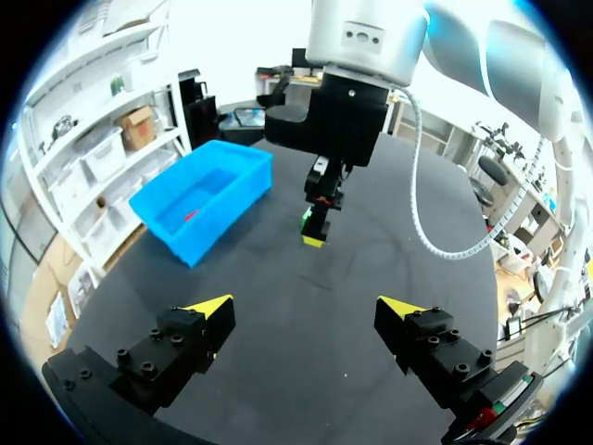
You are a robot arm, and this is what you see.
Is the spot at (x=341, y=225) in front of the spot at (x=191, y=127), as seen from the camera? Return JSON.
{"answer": true}
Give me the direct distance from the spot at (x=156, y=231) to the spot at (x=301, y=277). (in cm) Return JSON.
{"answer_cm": 20.3}
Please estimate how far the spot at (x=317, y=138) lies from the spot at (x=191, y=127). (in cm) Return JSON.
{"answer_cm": 159.1}
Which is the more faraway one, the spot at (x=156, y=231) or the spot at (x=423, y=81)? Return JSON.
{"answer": "spot at (x=423, y=81)"}
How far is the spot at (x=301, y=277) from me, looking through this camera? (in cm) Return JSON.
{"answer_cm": 25.3}
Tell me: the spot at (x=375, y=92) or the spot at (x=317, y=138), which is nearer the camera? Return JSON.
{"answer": "spot at (x=375, y=92)"}
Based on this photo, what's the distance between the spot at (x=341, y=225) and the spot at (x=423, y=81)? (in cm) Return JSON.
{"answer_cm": 265.8}
